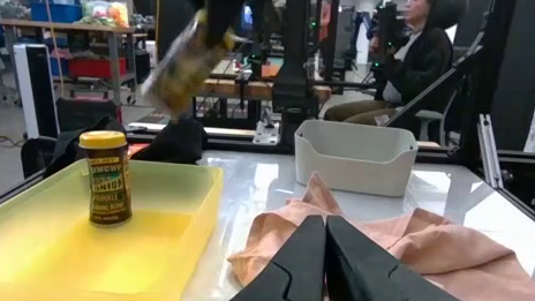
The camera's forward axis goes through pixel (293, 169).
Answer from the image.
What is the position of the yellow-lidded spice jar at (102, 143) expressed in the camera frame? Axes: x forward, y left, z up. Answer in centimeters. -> (42.1, 21.6, 3.0)
